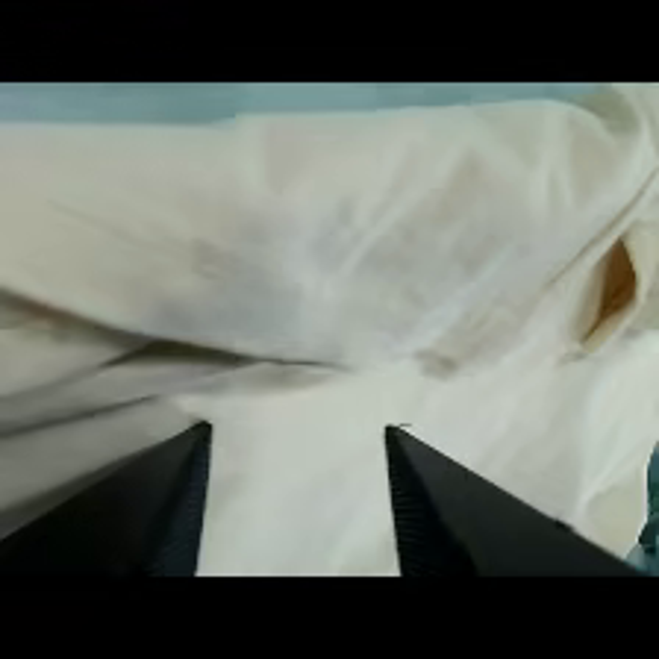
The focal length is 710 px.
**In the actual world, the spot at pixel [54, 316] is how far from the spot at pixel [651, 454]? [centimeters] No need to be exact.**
approx 49 cm

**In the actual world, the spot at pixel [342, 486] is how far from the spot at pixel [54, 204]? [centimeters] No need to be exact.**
approx 14 cm

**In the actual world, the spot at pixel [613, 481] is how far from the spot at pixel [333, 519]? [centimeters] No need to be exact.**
approx 31 cm

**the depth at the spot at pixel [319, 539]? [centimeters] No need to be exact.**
Its depth is about 24 cm.

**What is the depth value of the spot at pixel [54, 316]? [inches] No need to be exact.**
About 5 in.

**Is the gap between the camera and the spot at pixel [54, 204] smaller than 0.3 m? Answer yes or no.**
yes

